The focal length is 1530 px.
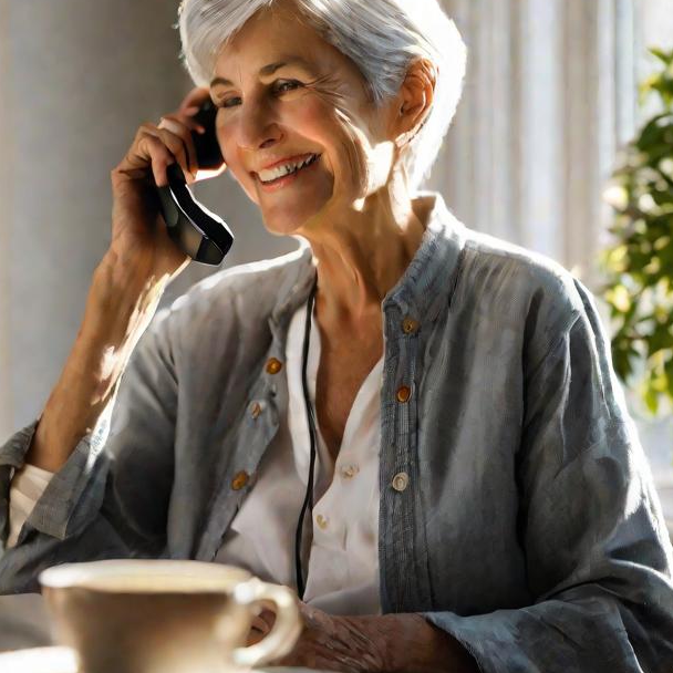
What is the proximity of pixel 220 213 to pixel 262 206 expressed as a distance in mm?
1193

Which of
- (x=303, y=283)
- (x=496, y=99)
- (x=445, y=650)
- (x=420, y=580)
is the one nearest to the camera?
(x=445, y=650)

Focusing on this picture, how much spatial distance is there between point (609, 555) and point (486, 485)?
152 millimetres

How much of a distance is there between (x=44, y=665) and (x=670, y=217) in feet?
3.93

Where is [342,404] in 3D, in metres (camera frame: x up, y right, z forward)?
(-0.08, 0.01, 1.70)

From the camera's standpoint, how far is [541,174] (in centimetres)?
260

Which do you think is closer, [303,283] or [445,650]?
[445,650]

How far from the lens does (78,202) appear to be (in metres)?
2.91

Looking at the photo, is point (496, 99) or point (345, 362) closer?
point (345, 362)

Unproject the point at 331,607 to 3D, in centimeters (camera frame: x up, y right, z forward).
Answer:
(-28, -1, 158)

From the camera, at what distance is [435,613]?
1308mm

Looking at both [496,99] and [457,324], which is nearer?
[457,324]

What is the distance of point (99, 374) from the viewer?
1.68 m

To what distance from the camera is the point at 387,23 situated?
1.72m

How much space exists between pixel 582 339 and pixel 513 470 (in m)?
0.16

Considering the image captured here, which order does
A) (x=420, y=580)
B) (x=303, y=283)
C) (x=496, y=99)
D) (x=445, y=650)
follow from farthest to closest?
(x=496, y=99) → (x=303, y=283) → (x=420, y=580) → (x=445, y=650)

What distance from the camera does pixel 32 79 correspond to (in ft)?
9.26

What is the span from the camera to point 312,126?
1696mm

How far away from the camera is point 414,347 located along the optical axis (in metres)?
1.62

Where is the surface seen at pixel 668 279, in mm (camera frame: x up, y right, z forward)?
(74, 433, 2005)

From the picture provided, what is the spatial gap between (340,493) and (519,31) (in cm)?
119

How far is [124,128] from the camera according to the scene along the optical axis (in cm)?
299

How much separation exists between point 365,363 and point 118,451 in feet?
1.01
